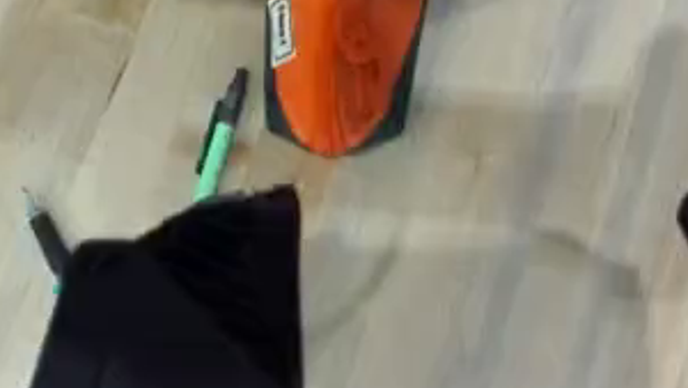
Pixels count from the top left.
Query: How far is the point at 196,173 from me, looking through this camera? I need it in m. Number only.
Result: 0.465
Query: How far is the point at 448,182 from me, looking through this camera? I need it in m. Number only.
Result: 0.459
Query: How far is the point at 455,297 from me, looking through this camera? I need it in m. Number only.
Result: 0.448
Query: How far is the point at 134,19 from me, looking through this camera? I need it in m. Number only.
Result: 0.484
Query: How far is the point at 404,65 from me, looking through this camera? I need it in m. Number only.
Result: 0.454
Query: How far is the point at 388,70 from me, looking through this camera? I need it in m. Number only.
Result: 0.421
